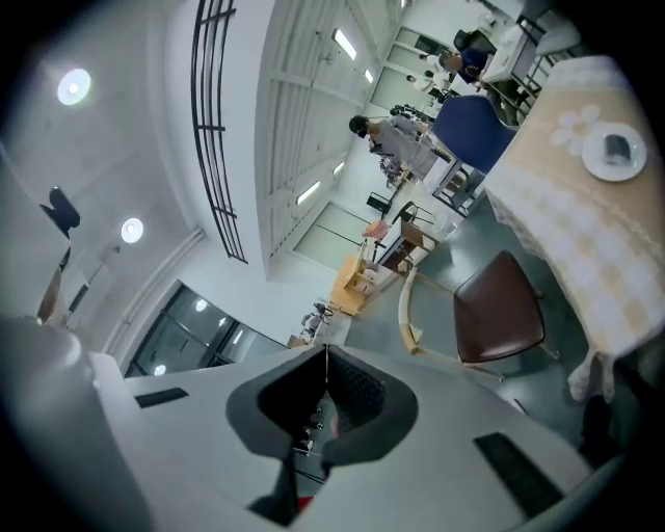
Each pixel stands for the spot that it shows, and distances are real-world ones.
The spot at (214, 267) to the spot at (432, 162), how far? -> 479.5 cm
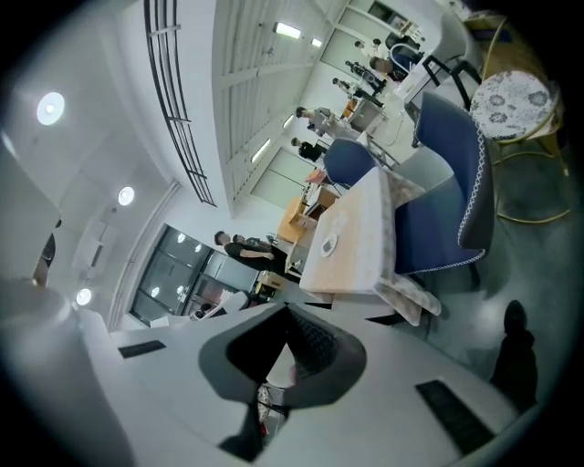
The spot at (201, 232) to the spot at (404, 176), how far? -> 510.5 cm
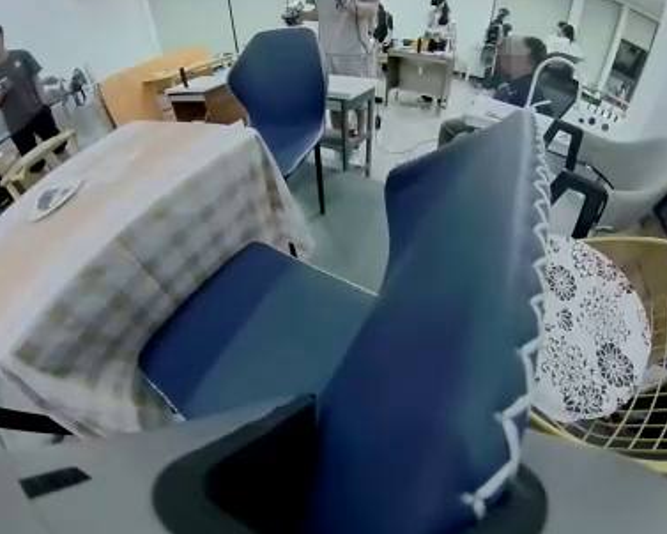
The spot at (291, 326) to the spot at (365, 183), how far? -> 124.7 cm
